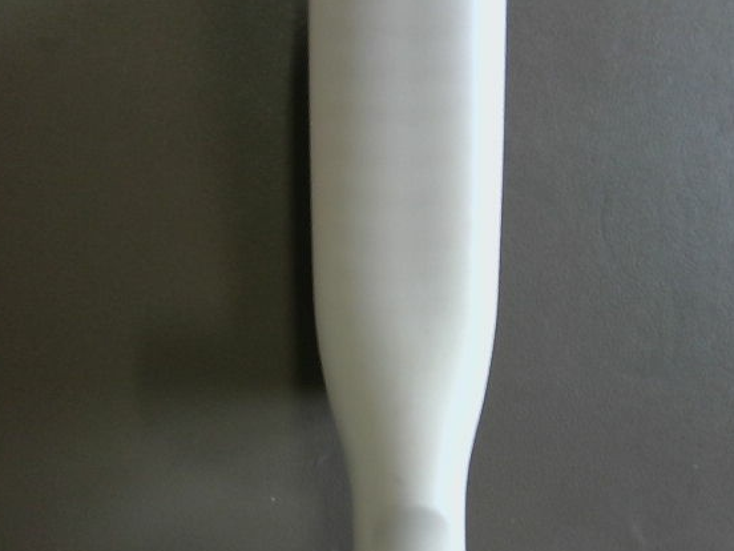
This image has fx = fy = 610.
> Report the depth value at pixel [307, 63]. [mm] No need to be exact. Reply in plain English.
From where the picture was taken, pixel [307, 63] is about 177 mm away.
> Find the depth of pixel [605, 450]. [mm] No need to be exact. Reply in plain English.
The estimated depth of pixel [605, 450] from the camera is 188 mm.
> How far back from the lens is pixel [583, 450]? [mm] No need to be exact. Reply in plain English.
Pixel [583, 450] is at a depth of 187 mm.
